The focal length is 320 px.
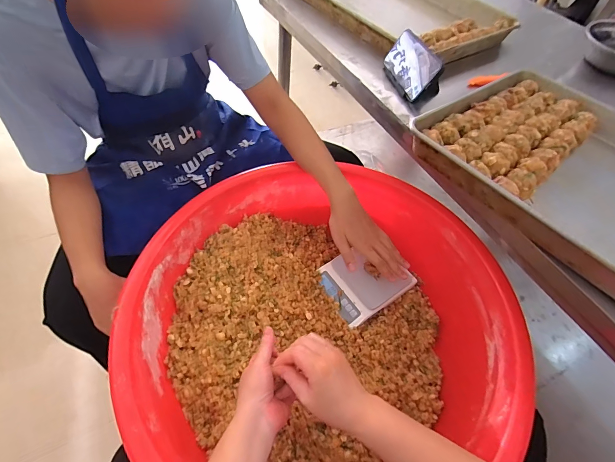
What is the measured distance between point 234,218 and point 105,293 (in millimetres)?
270

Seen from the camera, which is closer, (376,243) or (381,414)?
(381,414)

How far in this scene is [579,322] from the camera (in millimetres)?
429

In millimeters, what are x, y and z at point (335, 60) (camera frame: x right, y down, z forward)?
(61, -377, 700)

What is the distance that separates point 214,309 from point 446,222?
47.4cm

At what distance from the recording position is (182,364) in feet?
1.700

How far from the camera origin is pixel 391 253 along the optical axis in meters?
0.629

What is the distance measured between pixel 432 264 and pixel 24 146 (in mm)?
822

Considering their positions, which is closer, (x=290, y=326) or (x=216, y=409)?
(x=216, y=409)

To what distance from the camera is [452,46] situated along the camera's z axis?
26.81 inches

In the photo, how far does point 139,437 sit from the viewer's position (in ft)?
1.293

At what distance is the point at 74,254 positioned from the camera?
0.578 meters

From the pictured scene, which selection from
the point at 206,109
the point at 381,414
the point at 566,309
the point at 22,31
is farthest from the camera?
the point at 206,109

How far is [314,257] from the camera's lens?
71.1 cm

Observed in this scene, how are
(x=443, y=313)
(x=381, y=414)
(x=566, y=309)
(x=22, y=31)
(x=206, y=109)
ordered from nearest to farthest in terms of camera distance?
(x=381, y=414)
(x=566, y=309)
(x=22, y=31)
(x=443, y=313)
(x=206, y=109)

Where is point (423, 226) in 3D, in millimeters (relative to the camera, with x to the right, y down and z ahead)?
(243, -10, 664)

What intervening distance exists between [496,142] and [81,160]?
78.0 cm

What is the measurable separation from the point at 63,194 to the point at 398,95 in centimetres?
68.6

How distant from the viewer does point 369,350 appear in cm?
60.0

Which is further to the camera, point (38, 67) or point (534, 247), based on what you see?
point (38, 67)

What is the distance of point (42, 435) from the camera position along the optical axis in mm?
898

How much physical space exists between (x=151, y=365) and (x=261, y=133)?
60.6cm

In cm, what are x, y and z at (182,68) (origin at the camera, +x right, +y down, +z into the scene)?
(-25.5, -33.1, 64.7)
